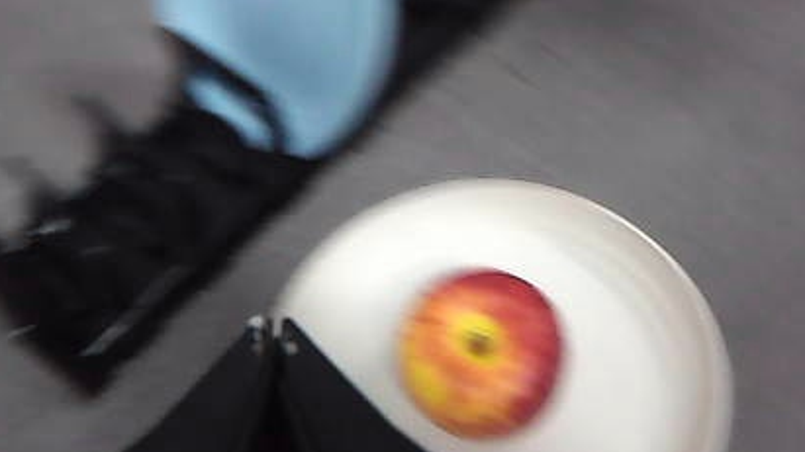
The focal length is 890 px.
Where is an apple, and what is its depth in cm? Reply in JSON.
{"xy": [478, 339], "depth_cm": 37.4}
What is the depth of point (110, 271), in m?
0.504
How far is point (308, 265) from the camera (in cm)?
48.0
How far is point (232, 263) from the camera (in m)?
0.507
